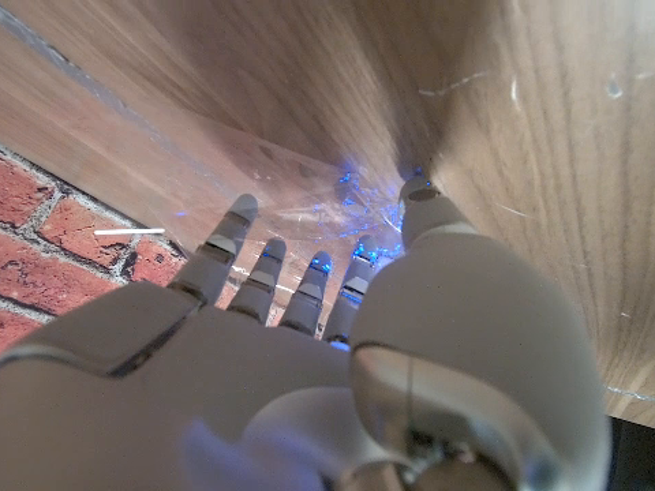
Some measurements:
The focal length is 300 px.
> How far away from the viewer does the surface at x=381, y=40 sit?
about 9.5 centimetres
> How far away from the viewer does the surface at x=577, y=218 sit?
about 13.4 centimetres
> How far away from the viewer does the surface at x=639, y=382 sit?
about 30.2 centimetres
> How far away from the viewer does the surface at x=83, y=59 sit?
about 14.9 centimetres
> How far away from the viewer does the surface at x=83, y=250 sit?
about 37.7 centimetres
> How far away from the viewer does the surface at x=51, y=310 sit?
about 35.3 centimetres
